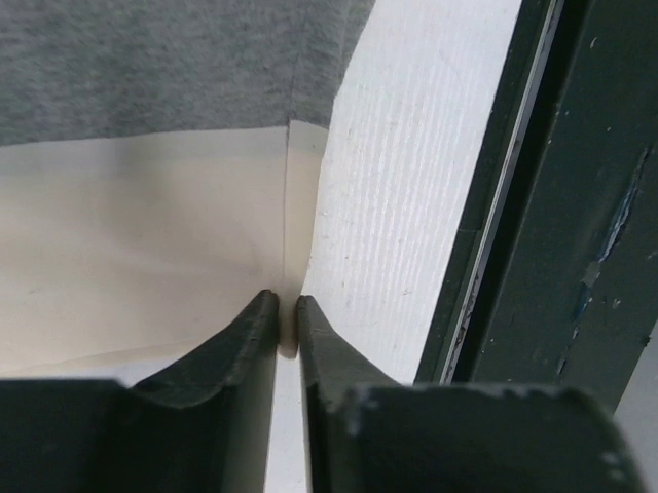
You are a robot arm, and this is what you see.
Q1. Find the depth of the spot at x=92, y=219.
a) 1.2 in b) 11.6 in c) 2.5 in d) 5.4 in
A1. d) 5.4 in

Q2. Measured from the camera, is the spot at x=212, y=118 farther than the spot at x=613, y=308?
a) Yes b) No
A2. b) No

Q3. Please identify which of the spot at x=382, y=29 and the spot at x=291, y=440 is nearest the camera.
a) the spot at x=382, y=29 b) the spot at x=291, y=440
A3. a) the spot at x=382, y=29

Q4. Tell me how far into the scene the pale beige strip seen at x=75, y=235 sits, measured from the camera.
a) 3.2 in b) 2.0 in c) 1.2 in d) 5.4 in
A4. d) 5.4 in

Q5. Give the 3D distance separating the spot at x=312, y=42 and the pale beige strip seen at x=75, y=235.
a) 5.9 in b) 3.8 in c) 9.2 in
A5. b) 3.8 in

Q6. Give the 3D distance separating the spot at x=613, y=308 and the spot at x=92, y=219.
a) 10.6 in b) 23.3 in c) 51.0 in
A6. a) 10.6 in

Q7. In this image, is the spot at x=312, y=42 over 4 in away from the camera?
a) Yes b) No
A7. a) Yes

